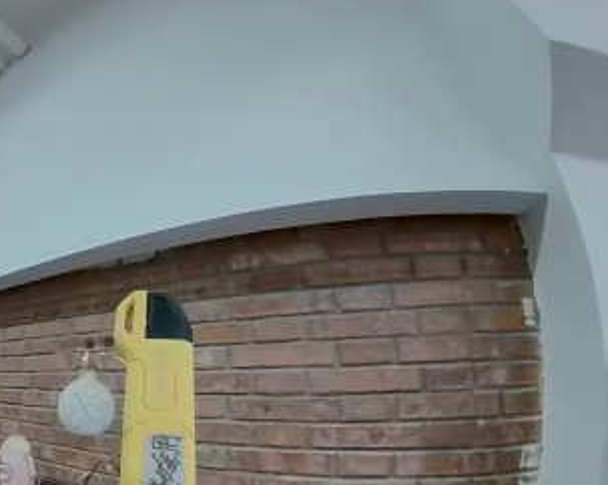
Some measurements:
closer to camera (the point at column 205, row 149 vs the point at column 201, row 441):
the point at column 201, row 441
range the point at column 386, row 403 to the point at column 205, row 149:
27 inches
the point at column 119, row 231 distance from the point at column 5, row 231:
20 inches
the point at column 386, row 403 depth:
24 inches
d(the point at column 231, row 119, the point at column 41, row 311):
32 inches
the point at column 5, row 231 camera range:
27 inches
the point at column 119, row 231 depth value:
25 inches
